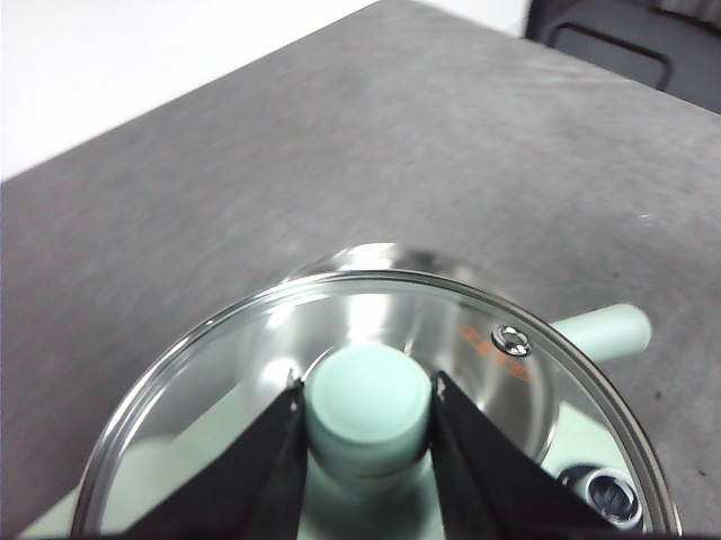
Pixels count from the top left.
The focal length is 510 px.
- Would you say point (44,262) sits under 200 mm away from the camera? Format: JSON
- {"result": false}
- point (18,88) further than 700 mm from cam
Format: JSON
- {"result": false}
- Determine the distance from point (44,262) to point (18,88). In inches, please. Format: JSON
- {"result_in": 6.8}
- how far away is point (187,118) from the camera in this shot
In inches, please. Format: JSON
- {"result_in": 23.7}
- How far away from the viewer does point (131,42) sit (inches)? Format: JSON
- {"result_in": 21.6}
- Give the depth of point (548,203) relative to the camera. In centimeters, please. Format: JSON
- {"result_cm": 55.4}
